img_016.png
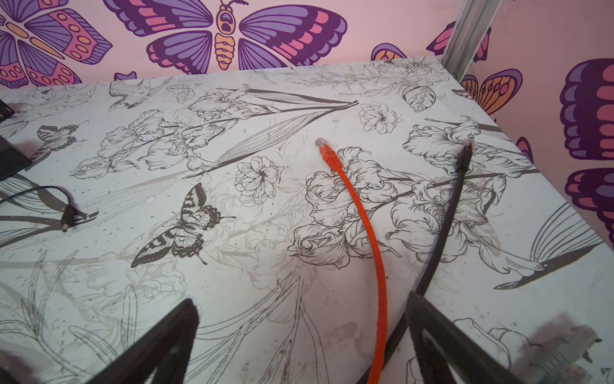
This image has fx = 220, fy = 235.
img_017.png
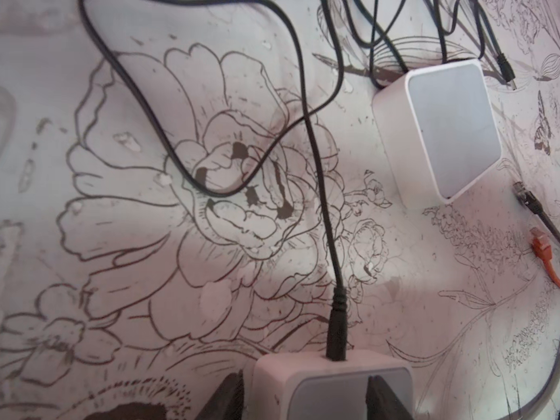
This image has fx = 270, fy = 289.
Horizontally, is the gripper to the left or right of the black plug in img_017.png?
Left
